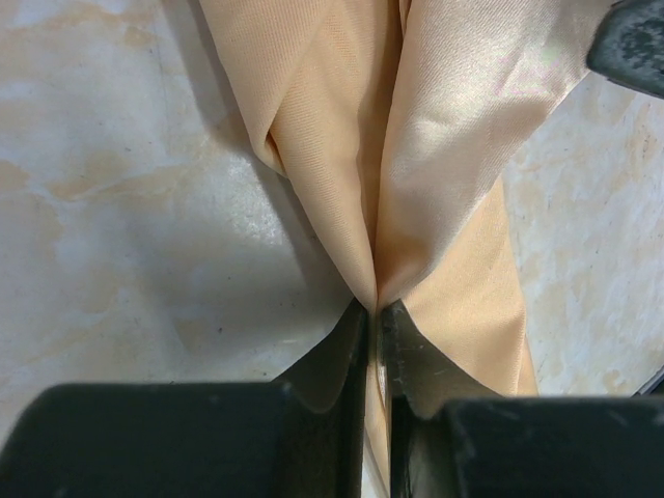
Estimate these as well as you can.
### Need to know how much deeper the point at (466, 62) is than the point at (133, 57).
21 mm

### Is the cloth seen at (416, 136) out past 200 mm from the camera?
no

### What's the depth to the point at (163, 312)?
118 mm

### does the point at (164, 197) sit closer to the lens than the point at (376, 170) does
yes

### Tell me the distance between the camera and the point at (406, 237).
134 mm

